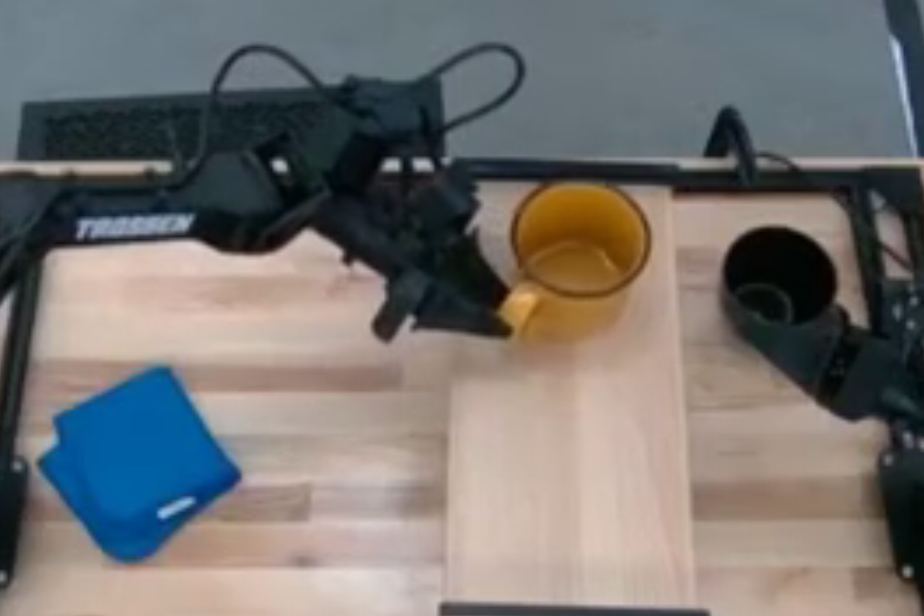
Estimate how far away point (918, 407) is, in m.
0.856
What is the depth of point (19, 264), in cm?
73.7
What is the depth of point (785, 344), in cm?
87.8
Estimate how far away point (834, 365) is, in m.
0.851
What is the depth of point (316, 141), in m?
0.852
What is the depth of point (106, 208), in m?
0.760
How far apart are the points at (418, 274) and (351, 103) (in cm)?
13.8
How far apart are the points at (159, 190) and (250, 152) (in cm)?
9.2
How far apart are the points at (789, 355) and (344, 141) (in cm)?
38.5
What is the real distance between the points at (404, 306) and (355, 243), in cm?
9.0
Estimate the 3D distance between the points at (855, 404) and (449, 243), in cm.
34.8
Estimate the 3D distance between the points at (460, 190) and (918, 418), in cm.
39.5
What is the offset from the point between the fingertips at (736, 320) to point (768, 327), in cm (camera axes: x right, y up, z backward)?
2.0, -0.6, 1.7
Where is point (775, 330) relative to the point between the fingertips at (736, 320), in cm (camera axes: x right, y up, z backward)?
2.5, -0.9, 1.9
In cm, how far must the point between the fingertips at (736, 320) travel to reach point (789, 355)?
5.0
